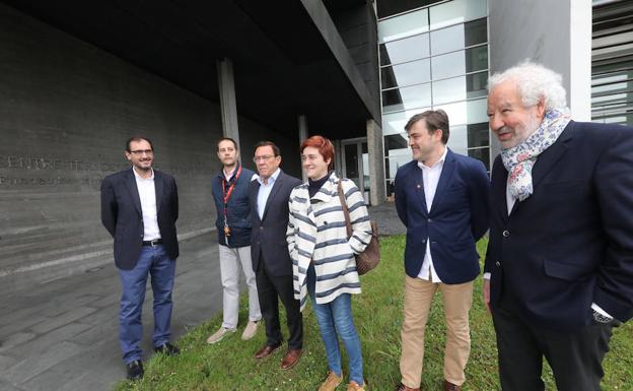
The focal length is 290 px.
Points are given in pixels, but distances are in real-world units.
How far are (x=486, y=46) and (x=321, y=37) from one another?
10255 millimetres

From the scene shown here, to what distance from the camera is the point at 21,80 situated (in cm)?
480

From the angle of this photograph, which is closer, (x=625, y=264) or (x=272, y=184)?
(x=625, y=264)

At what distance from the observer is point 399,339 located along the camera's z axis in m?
2.86

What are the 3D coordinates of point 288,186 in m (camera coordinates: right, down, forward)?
(-0.24, -0.08, 2.53)

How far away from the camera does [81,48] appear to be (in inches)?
222

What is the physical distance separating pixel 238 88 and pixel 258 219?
22.4 feet

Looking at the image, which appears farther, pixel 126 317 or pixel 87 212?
pixel 87 212

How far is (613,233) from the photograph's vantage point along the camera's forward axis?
107 cm

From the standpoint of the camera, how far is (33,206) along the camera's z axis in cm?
489

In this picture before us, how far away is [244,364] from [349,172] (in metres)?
15.3

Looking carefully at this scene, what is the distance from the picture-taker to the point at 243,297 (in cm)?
405

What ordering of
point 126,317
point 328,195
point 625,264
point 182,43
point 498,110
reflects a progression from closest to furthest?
point 625,264
point 498,110
point 328,195
point 126,317
point 182,43

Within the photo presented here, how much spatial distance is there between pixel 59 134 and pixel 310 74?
550 cm

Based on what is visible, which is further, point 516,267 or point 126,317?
point 126,317

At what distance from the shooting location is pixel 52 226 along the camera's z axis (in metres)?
5.12

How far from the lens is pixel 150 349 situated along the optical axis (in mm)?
2900

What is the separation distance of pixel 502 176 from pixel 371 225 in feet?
3.03

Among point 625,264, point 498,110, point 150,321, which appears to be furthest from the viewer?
point 150,321

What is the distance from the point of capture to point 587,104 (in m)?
3.79

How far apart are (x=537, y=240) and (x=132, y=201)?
115 inches

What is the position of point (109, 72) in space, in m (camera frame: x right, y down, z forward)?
(-4.41, -2.61, 6.16)

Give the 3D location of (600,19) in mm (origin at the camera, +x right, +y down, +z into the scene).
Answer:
(4175, -2584, 4270)
